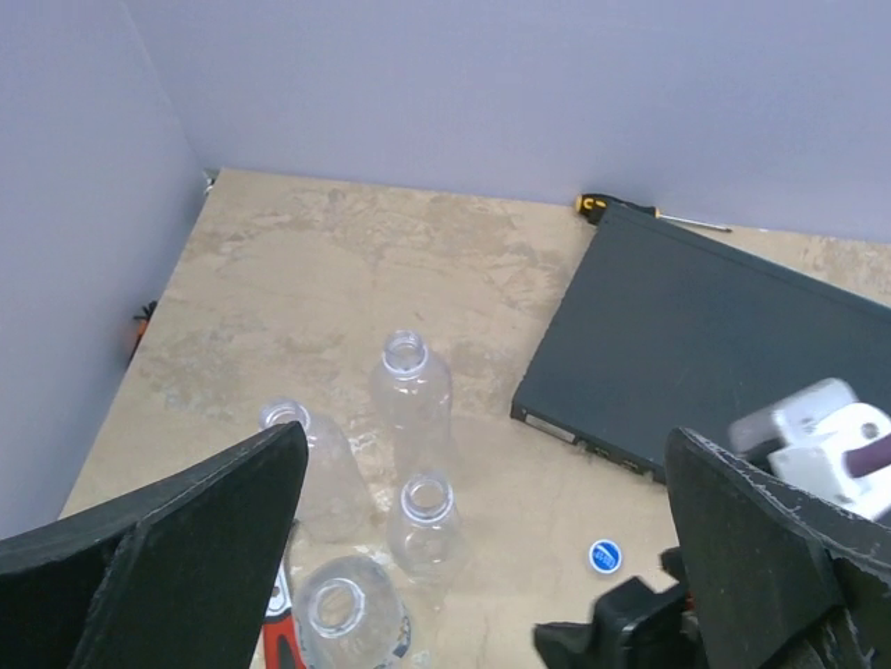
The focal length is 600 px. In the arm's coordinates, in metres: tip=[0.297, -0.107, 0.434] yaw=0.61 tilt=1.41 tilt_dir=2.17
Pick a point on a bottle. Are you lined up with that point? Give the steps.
Bottle: at (352, 626)
Where the gripper would land, going straight down: (468, 636)
Error right in the picture: about -0.068 m
Error up in the picture: about -0.015 m
Picture right, in the arm's axes = (cos(yaw), sin(yaw)) = (cos(0.61), sin(0.61)) = (0.820, 0.573)
Picture up, in the arm's axes = (-sin(yaw), cos(yaw)) = (-0.573, 0.820)
Move = error right * picture right + error up * picture up = -0.068 * (0.820, 0.573) + (-0.015) * (-0.573, 0.820) = (-0.047, -0.051) m
Target = tip + move = (0.297, -0.107) + (-0.047, -0.051) = (0.250, -0.158) m
Distance to move = sqrt((-0.047)^2 + (-0.051)^2) = 0.069 m
Lined up (within 0.02 m)? 0.069 >= 0.02, so no
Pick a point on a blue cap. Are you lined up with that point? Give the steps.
Blue cap: at (603, 551)
Where the gripper would land, going straight down: (468, 636)
Error right in the picture: about 0.116 m
Error up in the picture: about 0.069 m
Picture right, in the arm's axes = (cos(yaw), sin(yaw)) = (cos(0.61), sin(0.61)) = (0.820, 0.573)
Picture up, in the arm's axes = (-sin(yaw), cos(yaw)) = (-0.573, 0.820)
Move = error right * picture right + error up * picture up = 0.116 * (0.820, 0.573) + 0.069 * (-0.573, 0.820) = (0.056, 0.123) m
Target = tip + move = (0.297, -0.107) + (0.056, 0.123) = (0.353, 0.016) m
Distance to move = sqrt(0.056^2 + 0.123^2) = 0.135 m
Lined up (within 0.02 m)? 0.135 >= 0.02, so no
